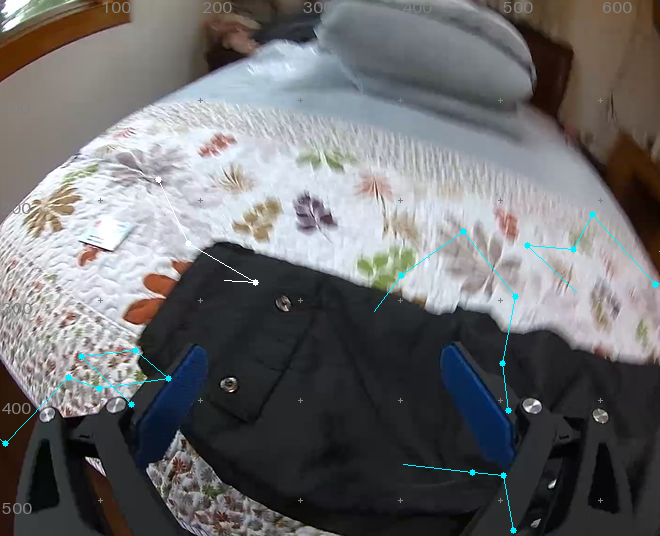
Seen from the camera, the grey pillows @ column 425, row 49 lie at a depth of 62.9 cm.
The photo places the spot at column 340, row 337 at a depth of 22.3 cm.
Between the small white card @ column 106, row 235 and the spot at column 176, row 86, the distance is 151.5 cm.
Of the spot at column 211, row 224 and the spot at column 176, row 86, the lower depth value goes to the spot at column 211, row 224.
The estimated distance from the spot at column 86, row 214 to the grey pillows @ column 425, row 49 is 91.8 cm.
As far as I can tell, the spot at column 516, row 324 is 32.0 cm from the camera.
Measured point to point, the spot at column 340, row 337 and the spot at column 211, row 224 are 24.1 cm apart.
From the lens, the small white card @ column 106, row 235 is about 30.4 cm away.
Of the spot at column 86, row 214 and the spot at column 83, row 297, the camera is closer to the spot at column 83, row 297.
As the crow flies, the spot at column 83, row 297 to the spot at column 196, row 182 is 25.5 cm.
